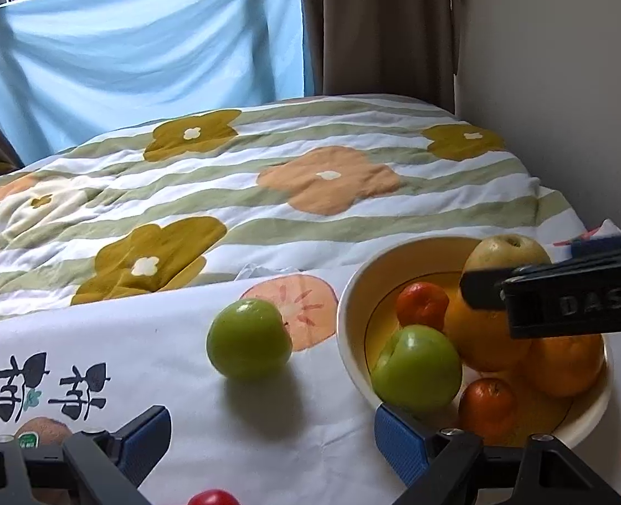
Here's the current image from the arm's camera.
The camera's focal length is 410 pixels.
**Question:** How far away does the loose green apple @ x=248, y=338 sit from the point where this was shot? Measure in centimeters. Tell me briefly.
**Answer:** The loose green apple @ x=248, y=338 sits about 25.0 cm away.

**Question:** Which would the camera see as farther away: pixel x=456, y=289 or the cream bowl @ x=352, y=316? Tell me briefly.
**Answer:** I think pixel x=456, y=289.

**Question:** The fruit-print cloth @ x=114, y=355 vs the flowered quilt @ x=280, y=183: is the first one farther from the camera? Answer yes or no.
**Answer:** No.

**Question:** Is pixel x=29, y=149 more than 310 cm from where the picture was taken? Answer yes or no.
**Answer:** No.

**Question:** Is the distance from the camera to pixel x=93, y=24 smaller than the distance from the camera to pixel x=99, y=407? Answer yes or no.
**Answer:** No.

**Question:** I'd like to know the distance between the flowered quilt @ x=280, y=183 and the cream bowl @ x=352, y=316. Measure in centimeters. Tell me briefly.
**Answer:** 60.8 cm

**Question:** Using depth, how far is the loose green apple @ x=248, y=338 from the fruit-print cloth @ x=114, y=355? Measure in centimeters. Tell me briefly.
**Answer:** I get 12.6 cm.

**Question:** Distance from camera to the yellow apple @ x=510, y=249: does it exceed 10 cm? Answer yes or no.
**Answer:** Yes.

